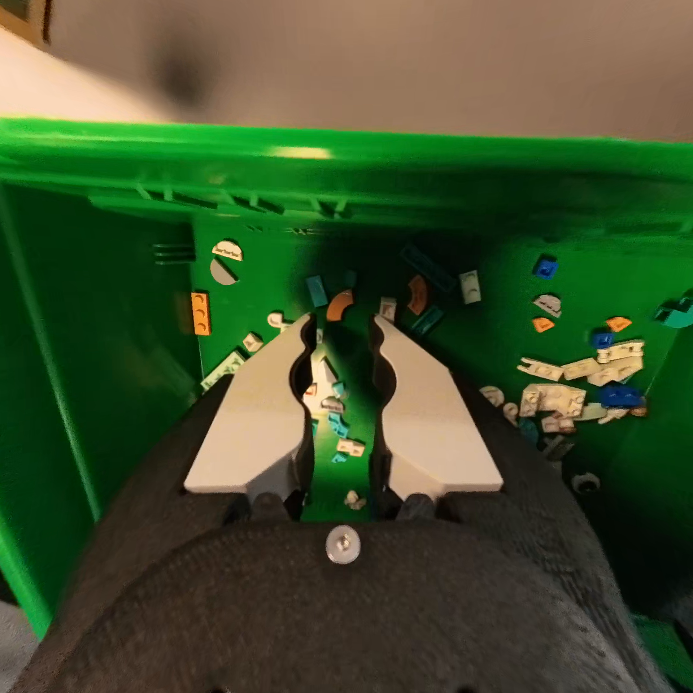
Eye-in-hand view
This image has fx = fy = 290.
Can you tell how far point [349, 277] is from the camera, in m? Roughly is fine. 0.15 m, roughly.
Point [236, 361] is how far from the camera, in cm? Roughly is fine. 17 cm or so.
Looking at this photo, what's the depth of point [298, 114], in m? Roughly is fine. Maybe 0.13 m.
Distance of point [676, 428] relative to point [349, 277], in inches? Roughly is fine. Approximately 7 in.
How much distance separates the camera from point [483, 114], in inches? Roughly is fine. About 5 in from the camera.
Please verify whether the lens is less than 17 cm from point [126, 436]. Yes
